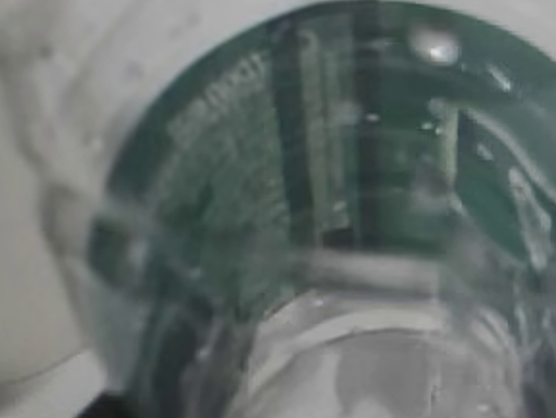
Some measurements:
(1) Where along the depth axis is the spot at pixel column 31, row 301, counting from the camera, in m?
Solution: Maybe 0.207m.
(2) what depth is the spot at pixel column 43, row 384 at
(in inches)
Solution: Depth: 8.7in.
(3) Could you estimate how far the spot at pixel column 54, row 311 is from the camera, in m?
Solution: Close to 0.213m.
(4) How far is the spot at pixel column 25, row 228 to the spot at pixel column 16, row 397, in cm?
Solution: It's about 4.8cm.
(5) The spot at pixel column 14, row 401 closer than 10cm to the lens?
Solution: No.
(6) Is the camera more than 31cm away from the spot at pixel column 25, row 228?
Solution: No.
